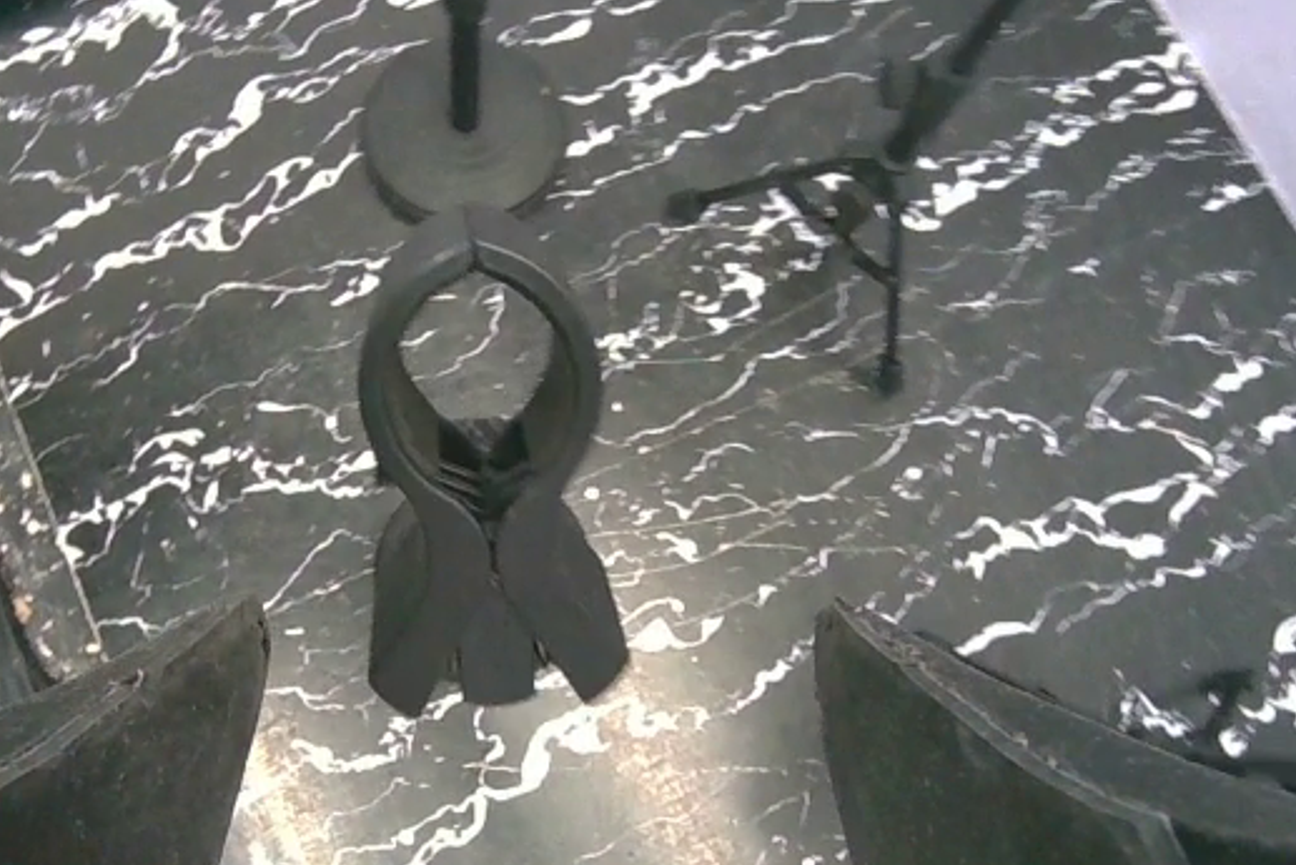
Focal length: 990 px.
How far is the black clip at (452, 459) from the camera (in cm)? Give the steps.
Physical span ≈ 3.8 cm
Edges: (378, 465), (586, 450)
Apparent span = sqrt((586 - 378)^2 + (465 - 450)^2) = 209 px
Distance from the camera = focal length * physical span / apparent span = 990 * 3.8 / 209 = 18.0 cm
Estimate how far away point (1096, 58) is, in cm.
58.4
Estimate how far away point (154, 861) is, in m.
0.108
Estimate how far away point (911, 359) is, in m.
0.539
